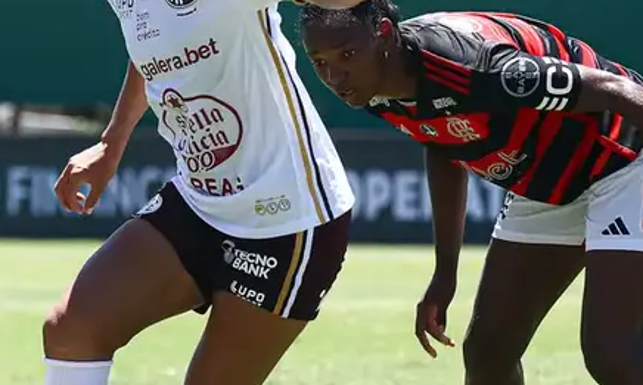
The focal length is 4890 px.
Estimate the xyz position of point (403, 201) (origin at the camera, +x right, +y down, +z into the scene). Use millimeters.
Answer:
(776, 84, 46408)

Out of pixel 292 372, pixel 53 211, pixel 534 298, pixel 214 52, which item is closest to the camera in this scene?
pixel 214 52

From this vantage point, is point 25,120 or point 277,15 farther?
point 25,120

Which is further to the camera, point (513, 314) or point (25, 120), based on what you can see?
point (25, 120)

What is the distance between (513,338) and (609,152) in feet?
2.67

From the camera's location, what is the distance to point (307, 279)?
12697 millimetres

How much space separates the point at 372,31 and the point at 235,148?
0.63 m

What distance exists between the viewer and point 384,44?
13019 millimetres

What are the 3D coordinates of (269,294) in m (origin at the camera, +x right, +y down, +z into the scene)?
(-0.14, 0.26, 12.64)

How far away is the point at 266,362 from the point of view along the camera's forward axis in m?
12.9

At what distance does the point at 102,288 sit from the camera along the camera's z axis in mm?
12692

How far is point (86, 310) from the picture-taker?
1268 cm

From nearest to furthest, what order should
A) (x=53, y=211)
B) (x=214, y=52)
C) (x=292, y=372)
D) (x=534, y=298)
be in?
(x=214, y=52), (x=534, y=298), (x=292, y=372), (x=53, y=211)

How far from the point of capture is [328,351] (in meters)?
27.3

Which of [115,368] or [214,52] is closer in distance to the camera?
[214,52]

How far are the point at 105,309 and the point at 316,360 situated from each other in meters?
13.7

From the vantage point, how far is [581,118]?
1396 centimetres

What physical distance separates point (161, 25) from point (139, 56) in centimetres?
22

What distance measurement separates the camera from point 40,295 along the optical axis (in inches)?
1400

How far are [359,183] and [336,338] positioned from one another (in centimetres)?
1823

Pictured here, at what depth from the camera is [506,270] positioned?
47.9 ft

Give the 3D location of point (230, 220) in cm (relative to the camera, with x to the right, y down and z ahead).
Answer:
(-24, 7, 1270)

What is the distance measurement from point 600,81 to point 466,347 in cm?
184
